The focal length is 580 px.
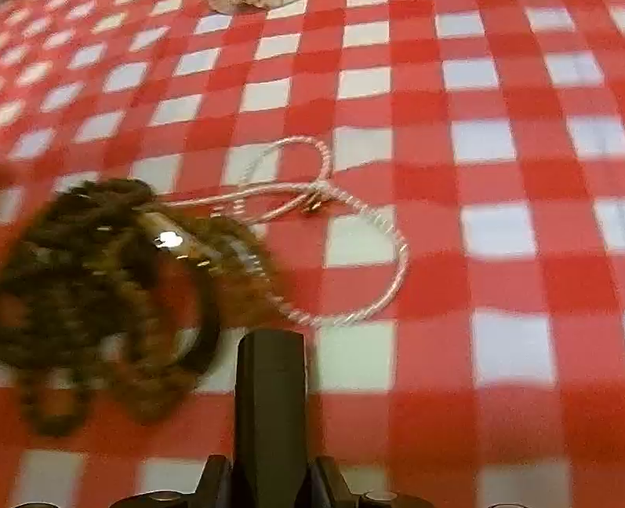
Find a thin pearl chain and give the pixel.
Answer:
(335, 225)

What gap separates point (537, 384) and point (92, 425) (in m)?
0.157

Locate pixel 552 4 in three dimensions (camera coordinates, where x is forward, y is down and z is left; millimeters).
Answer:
(320, -158, -149)

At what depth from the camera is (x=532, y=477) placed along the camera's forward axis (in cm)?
15.4

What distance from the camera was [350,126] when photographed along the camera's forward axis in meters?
0.279

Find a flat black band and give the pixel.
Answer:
[269, 414]

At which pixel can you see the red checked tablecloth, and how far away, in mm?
(545,257), 204 mm

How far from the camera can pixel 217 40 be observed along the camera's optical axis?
375mm

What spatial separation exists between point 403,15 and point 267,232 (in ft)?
0.614

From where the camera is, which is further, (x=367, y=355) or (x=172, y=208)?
(x=172, y=208)

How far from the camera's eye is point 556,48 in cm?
28.8

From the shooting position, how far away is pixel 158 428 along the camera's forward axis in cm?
19.4

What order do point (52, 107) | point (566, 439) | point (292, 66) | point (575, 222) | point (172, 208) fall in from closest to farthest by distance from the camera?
point (566, 439) < point (575, 222) < point (172, 208) < point (292, 66) < point (52, 107)

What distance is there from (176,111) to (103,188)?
7.1cm

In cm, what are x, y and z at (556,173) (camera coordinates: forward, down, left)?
(23.1, -3.6, -10.2)

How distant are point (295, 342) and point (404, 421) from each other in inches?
1.70

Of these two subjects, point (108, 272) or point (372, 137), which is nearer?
point (108, 272)

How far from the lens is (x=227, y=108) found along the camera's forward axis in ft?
1.035

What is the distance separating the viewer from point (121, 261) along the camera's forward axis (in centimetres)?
22.6

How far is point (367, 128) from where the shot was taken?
27.5cm
